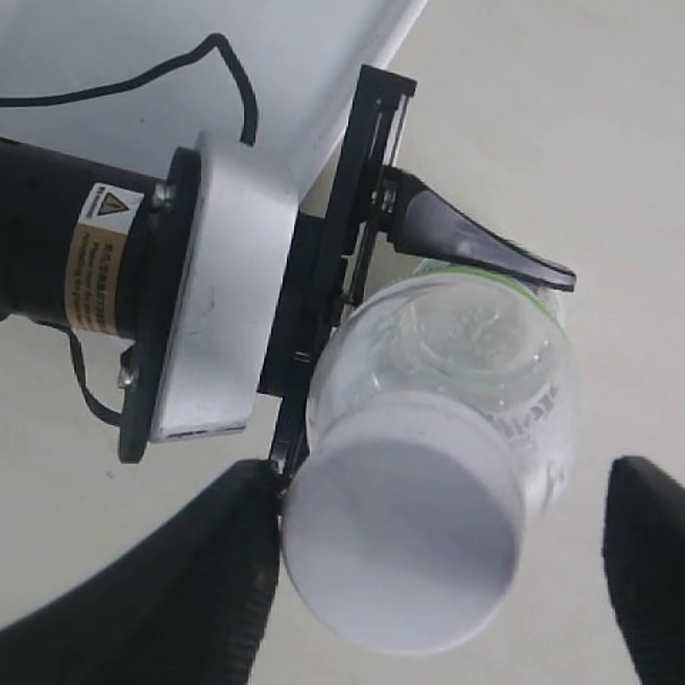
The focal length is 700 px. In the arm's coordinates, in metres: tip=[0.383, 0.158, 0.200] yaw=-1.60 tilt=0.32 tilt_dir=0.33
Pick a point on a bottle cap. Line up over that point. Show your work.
Bottle cap: pixel (404, 548)
Going straight down, the gripper lands at: (445, 511)
Gap right in the image: about -0.005 m
Gap up in the image: about -0.003 m
Image right, in the arm's axes = (cos(yaw), sin(yaw)) = (cos(-1.60), sin(-1.60)) = (-0.029, -1.000)
Image up, in the arm's axes = (-sin(yaw), cos(yaw)) = (1.000, -0.029)
Move = gap right * image right + gap up * image up = -0.005 * (-0.029, -1.000) + (-0.003) * (1.000, -0.029) = (-0.003, 0.005) m
New position = tip + move = (0.383, 0.158) + (-0.003, 0.005) = (0.380, 0.163) m
Length of the move = sqrt((-0.003)^2 + 0.005^2) = 0.006 m
Already lined up (within 0.02 m)? 0.006 < 0.02, so yes
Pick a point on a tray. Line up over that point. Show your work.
Tray: pixel (267, 43)
Going straight down, the gripper lands at: (445, 511)
Gap right in the image: about -0.110 m
Gap up in the image: about 0.152 m
Image right, in the arm's axes = (cos(yaw), sin(yaw)) = (cos(-1.60), sin(-1.60)) = (-0.029, -1.000)
Image up, in the arm's axes = (-sin(yaw), cos(yaw)) = (1.000, -0.029)
Move = gap right * image right + gap up * image up = -0.110 * (-0.029, -1.000) + 0.152 * (1.000, -0.029) = (0.155, 0.106) m
New position = tip + move = (0.383, 0.158) + (0.155, 0.106) = (0.538, 0.264) m
Length of the move = sqrt(0.155^2 + 0.106^2) = 0.188 m
Already lined up (within 0.02 m)? 0.188 >= 0.02, so no
